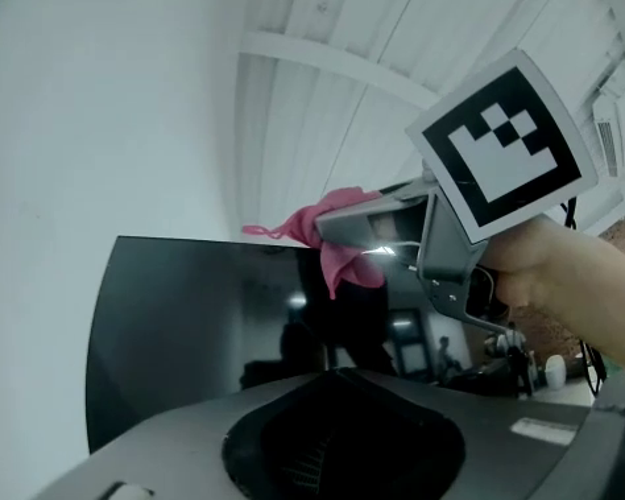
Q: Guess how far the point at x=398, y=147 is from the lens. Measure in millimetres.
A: 1309 mm from the camera.
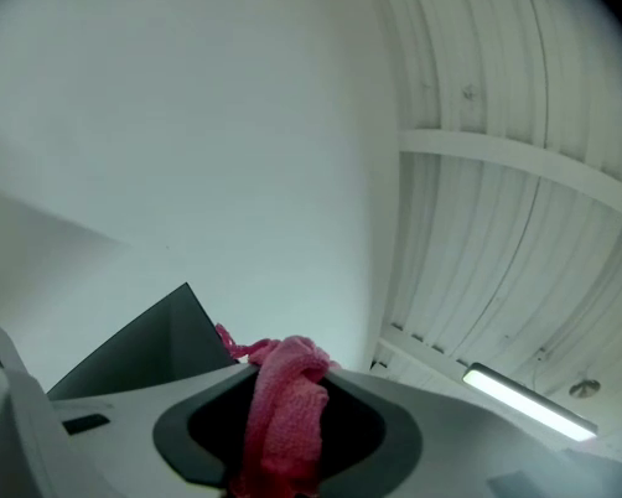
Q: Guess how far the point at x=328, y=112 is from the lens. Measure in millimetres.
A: 516 mm from the camera.
